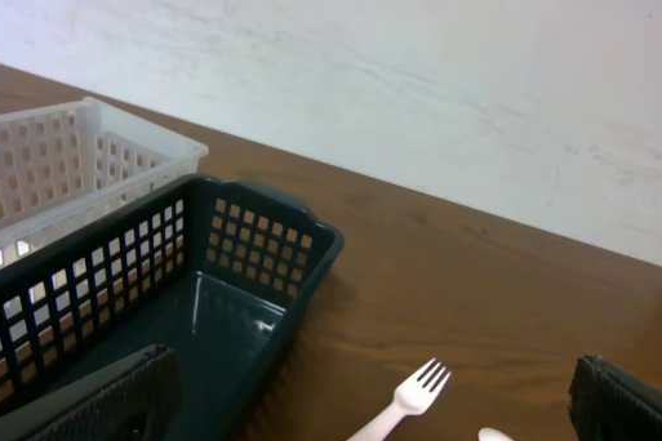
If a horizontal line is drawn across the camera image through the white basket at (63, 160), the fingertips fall below it.
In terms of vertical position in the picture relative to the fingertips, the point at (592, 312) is further up.
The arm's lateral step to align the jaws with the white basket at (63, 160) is 250 mm to the left.
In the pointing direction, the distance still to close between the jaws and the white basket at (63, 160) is 253 mm.
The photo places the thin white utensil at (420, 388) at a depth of 317 mm.
